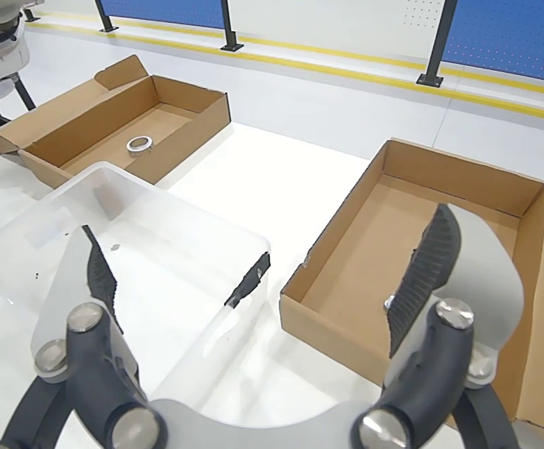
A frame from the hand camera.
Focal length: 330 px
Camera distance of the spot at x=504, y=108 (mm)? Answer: 1662 mm
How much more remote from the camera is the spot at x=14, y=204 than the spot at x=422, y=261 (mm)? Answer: 442 mm
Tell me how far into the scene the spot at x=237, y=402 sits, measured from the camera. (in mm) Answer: 338 mm
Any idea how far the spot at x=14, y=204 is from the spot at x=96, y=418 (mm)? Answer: 620 mm
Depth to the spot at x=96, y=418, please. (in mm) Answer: 66 mm
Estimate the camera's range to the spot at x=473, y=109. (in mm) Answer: 1663 mm
